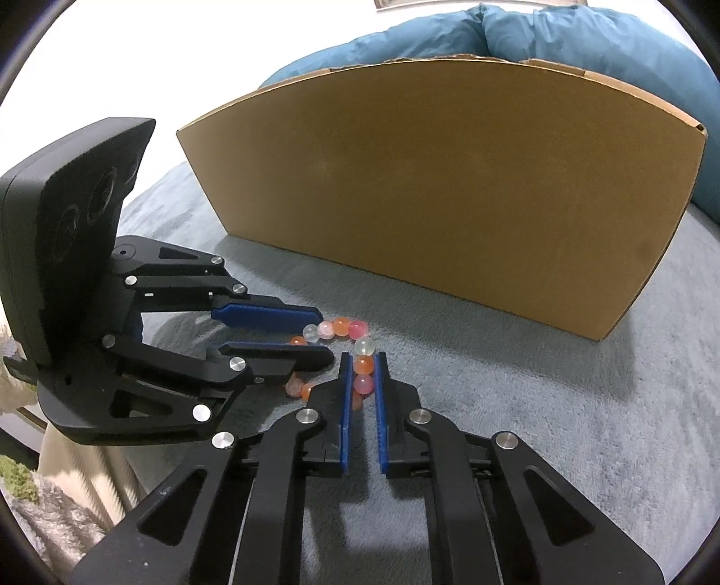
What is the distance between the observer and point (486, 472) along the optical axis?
0.06 m

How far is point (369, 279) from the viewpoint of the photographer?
157mm

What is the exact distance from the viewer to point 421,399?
0.11 m

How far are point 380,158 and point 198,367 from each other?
0.11 metres

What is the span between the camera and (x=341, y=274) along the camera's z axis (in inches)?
6.44

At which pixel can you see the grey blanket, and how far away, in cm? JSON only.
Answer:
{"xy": [562, 405], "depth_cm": 9.0}

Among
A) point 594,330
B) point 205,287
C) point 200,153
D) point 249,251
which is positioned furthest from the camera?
point 249,251

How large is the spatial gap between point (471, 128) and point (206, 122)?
0.15m

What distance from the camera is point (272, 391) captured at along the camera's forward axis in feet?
0.40

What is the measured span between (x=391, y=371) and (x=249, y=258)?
0.457 ft

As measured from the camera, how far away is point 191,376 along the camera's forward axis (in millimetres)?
87

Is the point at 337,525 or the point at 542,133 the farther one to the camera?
the point at 337,525

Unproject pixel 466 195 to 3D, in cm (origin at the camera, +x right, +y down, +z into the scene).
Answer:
(3.5, -3.5, 8.8)

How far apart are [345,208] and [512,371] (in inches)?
4.18

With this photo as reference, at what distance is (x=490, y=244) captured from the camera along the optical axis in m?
0.10

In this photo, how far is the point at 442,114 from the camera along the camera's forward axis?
0.225 feet

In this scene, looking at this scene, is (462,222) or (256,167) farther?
(256,167)

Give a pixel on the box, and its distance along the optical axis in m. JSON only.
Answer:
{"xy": [450, 193], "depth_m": 0.091}

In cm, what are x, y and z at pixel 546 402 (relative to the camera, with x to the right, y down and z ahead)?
(7.5, 4.5, 9.3)
